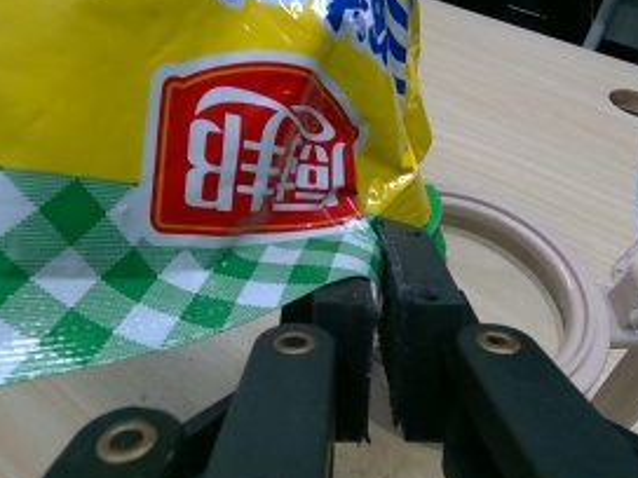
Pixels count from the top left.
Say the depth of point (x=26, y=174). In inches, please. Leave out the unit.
2.6
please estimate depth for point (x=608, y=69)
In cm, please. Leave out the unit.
46.1
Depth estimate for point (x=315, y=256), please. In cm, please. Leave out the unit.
8.7
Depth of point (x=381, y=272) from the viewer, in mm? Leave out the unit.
91
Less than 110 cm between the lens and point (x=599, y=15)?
No.
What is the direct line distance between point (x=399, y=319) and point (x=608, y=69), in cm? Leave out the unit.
48.9
